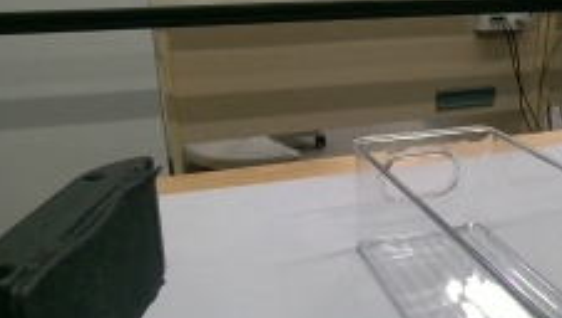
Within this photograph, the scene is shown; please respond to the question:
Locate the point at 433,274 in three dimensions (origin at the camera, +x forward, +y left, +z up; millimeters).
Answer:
(310, -90, -68)

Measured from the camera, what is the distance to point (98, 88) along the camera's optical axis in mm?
1411

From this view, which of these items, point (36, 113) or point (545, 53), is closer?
point (36, 113)

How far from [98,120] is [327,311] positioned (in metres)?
1.260

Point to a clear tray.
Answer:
[513, 306]

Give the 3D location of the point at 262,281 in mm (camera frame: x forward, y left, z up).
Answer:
(327, 10, -73)

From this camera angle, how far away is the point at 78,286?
0.071 m

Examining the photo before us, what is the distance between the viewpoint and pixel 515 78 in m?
1.687

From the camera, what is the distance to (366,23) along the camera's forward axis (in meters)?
1.523

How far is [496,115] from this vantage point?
181.6cm

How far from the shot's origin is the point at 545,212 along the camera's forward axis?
301 mm

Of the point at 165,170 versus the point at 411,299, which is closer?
the point at 411,299

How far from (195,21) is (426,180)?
858 millimetres

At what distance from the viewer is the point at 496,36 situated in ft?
5.298

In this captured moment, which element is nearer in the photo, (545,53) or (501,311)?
(501,311)

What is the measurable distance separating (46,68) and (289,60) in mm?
616

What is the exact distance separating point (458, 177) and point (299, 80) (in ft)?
4.028

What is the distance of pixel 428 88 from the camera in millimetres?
1641
